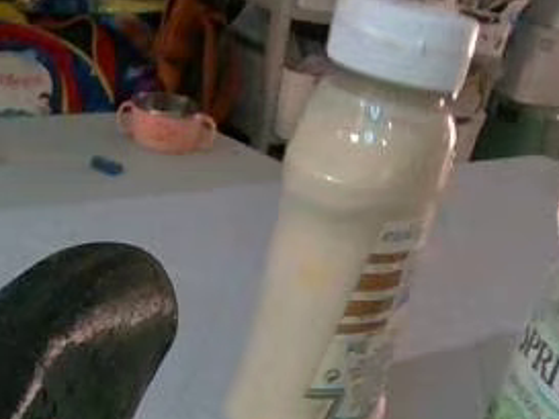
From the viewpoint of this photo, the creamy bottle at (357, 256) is 21.6 centimeters away.
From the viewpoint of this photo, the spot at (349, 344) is 22.4 centimeters away.
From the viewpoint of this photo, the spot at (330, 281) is 22.1 centimeters away.
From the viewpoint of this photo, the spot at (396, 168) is 20.6 centimeters away.
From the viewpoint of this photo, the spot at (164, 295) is 10.0 centimeters away.
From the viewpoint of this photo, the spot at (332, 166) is 21.3 centimeters away.
